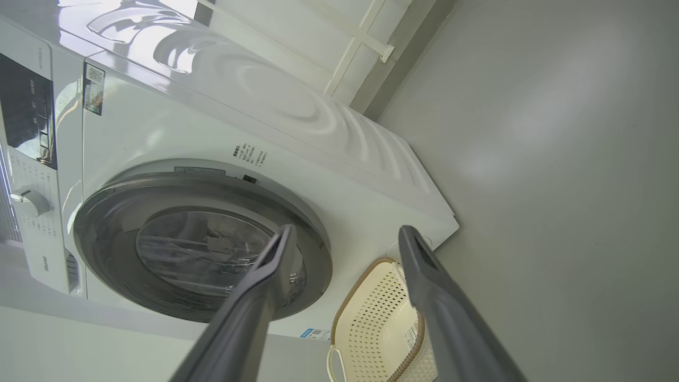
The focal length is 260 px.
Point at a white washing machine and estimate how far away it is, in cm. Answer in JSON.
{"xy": [177, 150], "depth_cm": 39.9}
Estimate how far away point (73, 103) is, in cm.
34.3
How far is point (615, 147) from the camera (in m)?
0.397
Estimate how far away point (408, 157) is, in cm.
78.3
